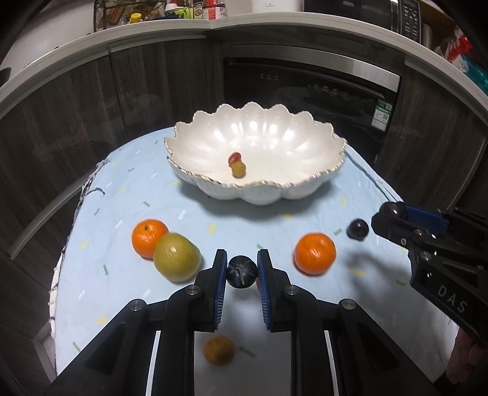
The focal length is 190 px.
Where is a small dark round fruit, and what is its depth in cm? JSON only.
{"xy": [242, 272], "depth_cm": 10.8}
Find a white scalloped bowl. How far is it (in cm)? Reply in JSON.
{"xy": [305, 180], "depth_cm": 18.6}
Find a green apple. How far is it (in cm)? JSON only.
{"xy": [177, 256], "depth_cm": 15.7}
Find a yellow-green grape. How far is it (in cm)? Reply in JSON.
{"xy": [238, 169], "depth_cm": 27.4}
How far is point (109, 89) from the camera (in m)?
0.340
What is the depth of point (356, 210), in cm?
23.8
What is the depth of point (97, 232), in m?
0.215
